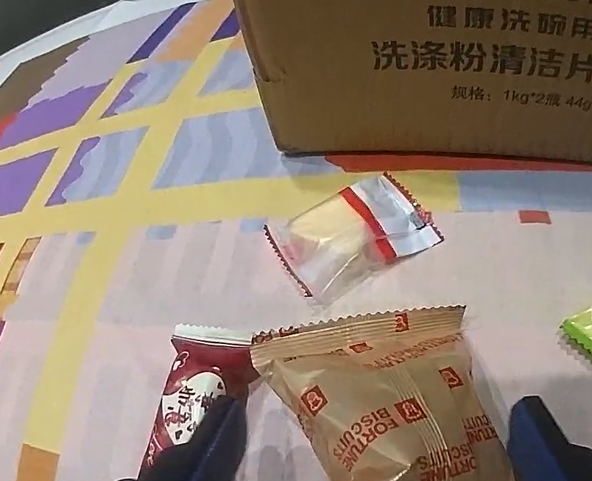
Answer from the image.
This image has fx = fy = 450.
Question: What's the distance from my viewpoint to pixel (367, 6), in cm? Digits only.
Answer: 14.8

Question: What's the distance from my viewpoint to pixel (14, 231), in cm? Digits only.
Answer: 25.5

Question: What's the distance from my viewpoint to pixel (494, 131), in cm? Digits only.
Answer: 17.8

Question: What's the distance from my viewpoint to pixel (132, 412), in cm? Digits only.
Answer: 15.5

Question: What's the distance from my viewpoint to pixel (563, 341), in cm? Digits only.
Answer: 13.1

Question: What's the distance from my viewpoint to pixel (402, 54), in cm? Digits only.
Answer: 16.0

